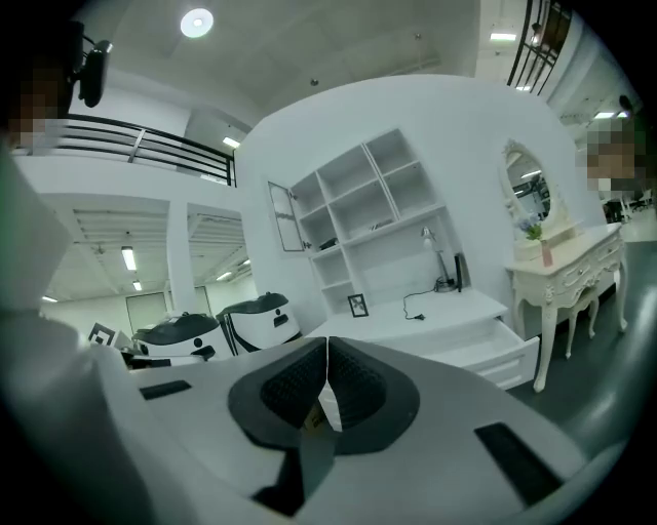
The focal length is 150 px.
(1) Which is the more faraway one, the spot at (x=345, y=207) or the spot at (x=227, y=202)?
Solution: I'd go with the spot at (x=227, y=202).
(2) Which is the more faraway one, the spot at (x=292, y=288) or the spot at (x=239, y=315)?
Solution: I'd go with the spot at (x=292, y=288).
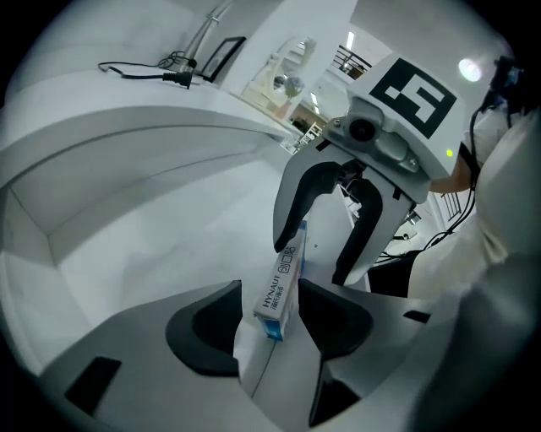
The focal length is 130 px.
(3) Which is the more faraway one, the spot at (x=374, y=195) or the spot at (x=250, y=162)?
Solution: I'd go with the spot at (x=250, y=162).
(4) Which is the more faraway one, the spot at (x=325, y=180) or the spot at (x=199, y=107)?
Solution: I'd go with the spot at (x=325, y=180).
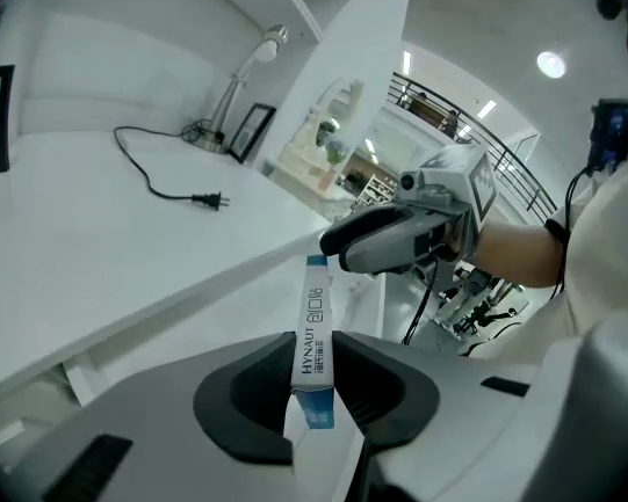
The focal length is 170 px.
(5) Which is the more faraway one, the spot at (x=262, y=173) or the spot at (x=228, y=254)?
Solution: I'd go with the spot at (x=262, y=173).
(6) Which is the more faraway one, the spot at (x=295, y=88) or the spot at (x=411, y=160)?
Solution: I'd go with the spot at (x=411, y=160).
